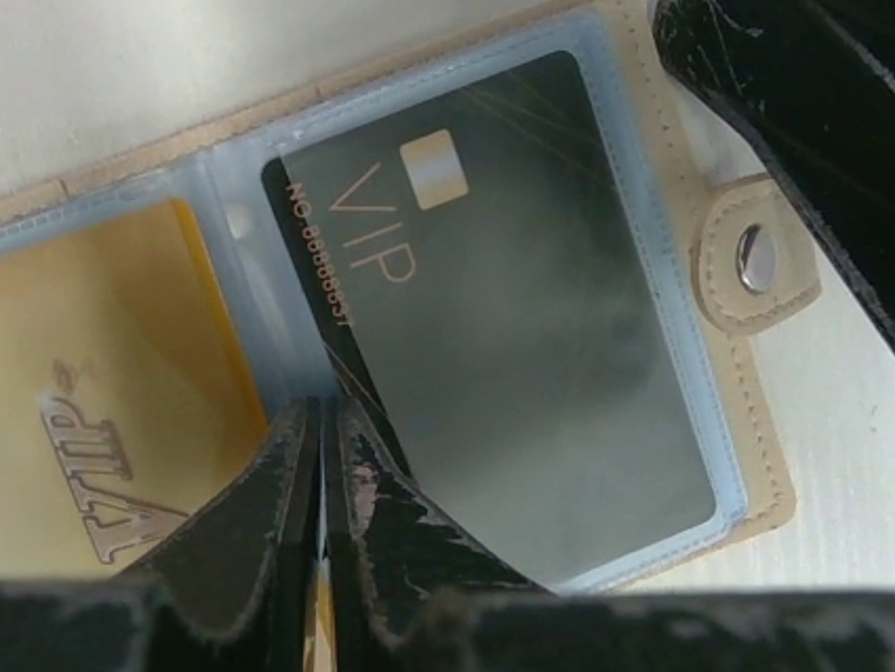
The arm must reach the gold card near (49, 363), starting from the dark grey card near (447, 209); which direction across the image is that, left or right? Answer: left
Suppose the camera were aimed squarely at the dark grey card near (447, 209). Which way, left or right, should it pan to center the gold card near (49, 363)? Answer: left
